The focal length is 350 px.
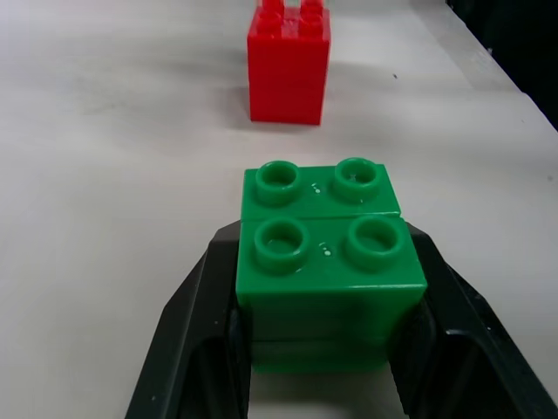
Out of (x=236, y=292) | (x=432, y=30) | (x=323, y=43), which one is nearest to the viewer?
(x=236, y=292)

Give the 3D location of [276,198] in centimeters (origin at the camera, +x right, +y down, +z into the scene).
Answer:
(-0.1, -0.2, 7.4)

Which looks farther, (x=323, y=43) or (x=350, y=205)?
(x=323, y=43)

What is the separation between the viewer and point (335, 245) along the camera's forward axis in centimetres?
6.7

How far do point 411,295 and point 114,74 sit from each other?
7.14 inches

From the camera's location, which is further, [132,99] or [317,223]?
[132,99]

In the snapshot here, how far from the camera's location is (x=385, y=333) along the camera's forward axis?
7.0cm

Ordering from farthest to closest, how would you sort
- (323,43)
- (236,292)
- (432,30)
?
(432,30) > (323,43) > (236,292)

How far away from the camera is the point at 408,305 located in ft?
0.21

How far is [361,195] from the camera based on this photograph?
2.91 inches

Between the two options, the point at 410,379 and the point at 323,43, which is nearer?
the point at 410,379

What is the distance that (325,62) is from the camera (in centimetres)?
13.2

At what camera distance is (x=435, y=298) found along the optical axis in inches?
2.48

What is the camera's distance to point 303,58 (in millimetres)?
132

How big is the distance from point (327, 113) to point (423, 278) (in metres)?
0.12

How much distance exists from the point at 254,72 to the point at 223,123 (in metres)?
0.03

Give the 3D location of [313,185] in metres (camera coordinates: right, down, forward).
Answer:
(0.008, -0.006, 0.079)

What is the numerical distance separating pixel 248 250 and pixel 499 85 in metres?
0.18

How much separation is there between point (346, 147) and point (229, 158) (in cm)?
4.9

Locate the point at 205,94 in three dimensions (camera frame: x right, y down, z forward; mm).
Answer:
(-36, -57, 169)

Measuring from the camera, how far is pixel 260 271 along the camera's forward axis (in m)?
0.06

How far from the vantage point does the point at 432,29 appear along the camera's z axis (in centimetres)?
23.1
